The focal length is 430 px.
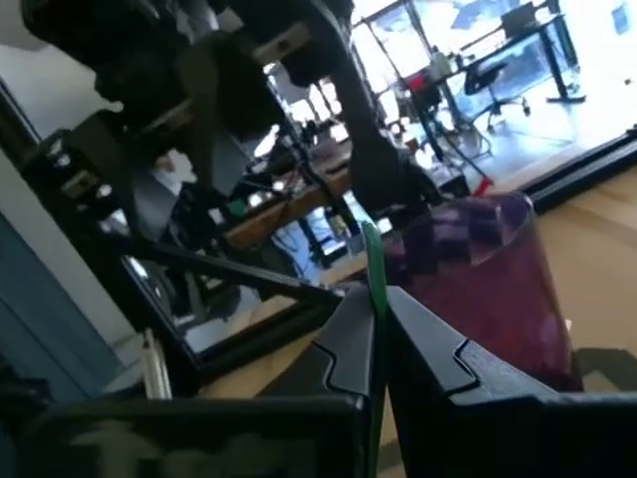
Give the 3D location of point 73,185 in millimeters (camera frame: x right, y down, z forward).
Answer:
(-141, -31, 256)

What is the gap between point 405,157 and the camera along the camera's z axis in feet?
1.664

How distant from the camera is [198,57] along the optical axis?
203mm

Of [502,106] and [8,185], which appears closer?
[8,185]

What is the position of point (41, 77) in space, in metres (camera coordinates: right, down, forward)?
(-2.196, -1.284, 3.528)

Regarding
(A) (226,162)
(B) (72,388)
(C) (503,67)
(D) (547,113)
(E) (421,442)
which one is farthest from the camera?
(C) (503,67)

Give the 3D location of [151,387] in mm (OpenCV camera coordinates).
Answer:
(-198, 176, 525)

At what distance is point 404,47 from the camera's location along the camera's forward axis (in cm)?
411.6

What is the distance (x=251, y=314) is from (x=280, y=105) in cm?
56.4

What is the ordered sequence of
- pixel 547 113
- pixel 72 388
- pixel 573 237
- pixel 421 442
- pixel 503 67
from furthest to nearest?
pixel 503 67, pixel 547 113, pixel 72 388, pixel 573 237, pixel 421 442

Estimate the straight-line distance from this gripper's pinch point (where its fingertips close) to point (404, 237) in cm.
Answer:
15.1

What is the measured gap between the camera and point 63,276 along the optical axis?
3386mm

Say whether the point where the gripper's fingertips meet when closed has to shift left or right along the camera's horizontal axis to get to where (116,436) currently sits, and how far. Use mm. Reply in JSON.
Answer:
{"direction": "left", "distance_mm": 33}

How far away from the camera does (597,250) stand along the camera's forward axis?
40.1 cm

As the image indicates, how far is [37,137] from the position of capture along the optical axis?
49.6cm

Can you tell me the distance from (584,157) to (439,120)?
3.704 m

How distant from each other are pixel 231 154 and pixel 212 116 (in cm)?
1.9

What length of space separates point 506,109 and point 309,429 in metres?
4.794

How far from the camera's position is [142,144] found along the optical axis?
0.239 m

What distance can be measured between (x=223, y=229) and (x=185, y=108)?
1.495 m

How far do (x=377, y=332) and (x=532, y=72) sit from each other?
483.6 cm

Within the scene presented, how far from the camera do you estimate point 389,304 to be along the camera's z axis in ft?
0.303

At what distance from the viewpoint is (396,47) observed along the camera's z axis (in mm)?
4125

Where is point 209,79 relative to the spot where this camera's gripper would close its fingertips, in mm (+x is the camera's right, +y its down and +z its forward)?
(-67, -92, 93)

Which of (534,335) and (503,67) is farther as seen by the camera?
(503,67)

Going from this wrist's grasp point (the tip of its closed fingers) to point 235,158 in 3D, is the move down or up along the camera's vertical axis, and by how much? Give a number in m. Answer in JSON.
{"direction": "up", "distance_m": 0.055}
